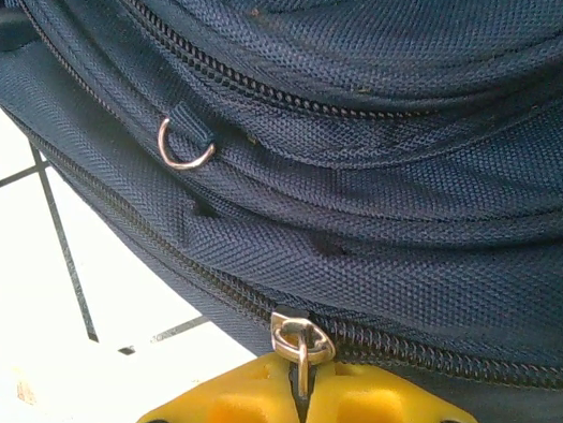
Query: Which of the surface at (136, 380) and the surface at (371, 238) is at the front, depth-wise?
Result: The surface at (371, 238)
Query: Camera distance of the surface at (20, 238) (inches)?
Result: 8.1 inches
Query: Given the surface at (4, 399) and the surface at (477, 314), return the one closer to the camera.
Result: The surface at (477, 314)
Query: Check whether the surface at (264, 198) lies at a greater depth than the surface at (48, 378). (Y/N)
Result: N
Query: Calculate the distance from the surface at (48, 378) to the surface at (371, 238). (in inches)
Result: 7.1 inches
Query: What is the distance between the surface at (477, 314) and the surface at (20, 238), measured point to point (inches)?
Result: 8.2 inches
